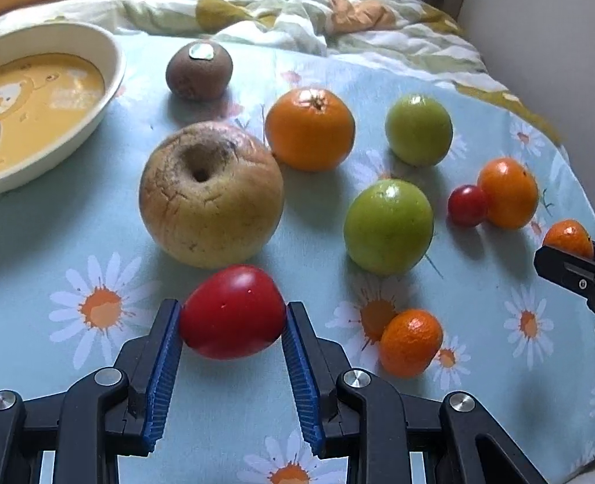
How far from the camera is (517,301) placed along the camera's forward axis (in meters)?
0.24

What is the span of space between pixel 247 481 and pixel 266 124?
20.7cm

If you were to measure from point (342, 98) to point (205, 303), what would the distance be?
25.0 cm

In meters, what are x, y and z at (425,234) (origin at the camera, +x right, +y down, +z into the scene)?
(0.070, -0.003, 0.187)

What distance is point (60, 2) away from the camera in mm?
506

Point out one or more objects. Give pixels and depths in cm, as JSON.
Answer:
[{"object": "red tomato", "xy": [233, 312], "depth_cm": 10.5}, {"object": "empty oval dish", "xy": [13, 108], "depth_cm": 20.2}, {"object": "daisy tablecloth", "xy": [4, 329], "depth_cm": 14.1}, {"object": "kiwi", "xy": [200, 63], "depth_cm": 22.8}, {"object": "large wrinkled yellow apple", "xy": [211, 202], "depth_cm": 14.6}]

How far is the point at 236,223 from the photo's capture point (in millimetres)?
150

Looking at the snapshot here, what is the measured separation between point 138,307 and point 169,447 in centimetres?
7.5

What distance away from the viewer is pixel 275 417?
0.534ft

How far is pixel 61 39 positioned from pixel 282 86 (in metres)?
0.21

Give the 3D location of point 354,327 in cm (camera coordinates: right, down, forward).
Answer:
(3.3, 4.8, 19.7)

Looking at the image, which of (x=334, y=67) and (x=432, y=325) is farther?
(x=334, y=67)

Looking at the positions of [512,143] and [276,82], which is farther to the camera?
[512,143]

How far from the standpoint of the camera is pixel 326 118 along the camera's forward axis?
0.21m

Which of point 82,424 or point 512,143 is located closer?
point 82,424

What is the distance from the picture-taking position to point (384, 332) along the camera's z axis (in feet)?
0.59

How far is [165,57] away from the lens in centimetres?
27.6

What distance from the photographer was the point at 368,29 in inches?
30.47
